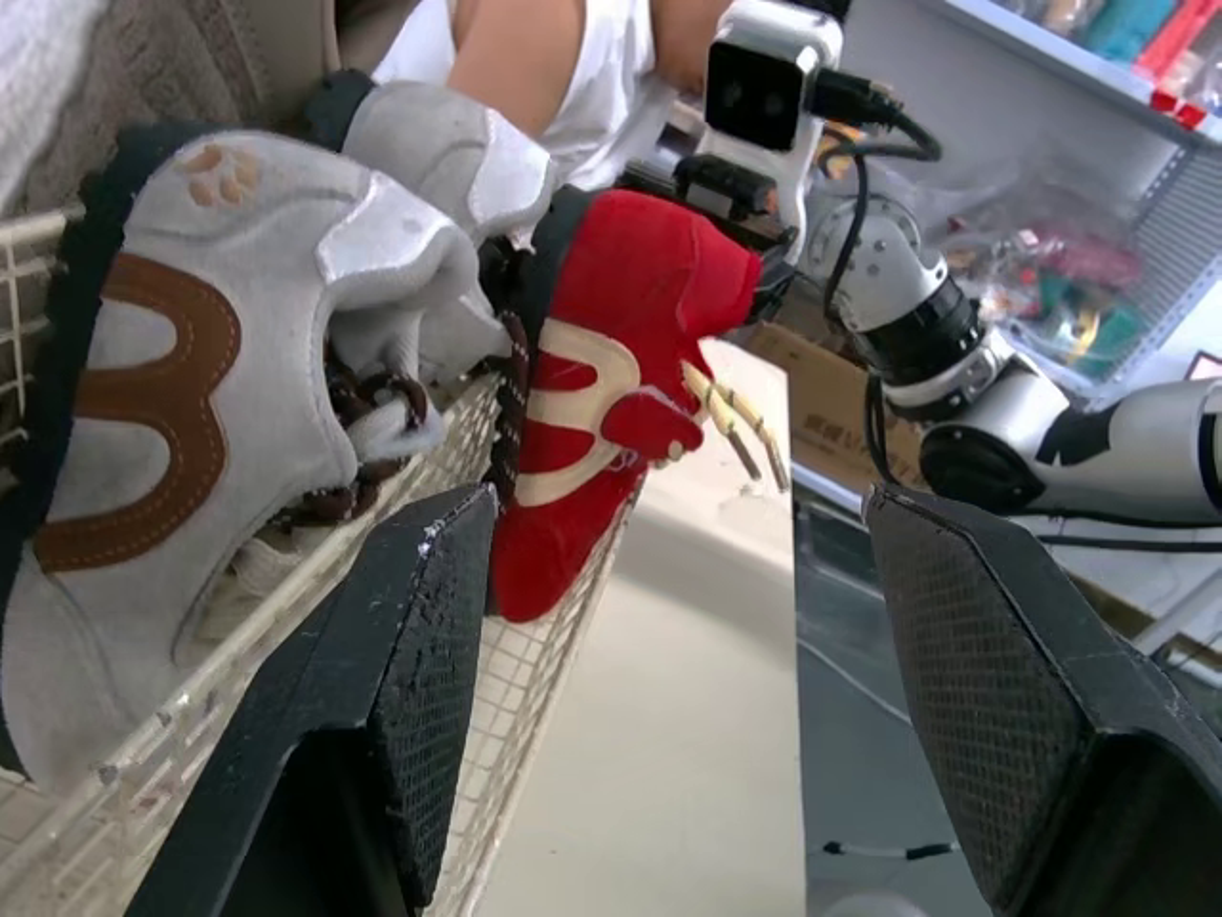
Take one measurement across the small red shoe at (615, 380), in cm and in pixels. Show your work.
Actual size: about 14.3 cm
Edges: (561, 599), (660, 201)
Apparent size = sqrt((660 - 561)^2 + (599 - 201)^2) = 410 px
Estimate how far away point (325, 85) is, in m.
0.198
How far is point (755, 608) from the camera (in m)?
0.449
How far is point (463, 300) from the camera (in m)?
0.200
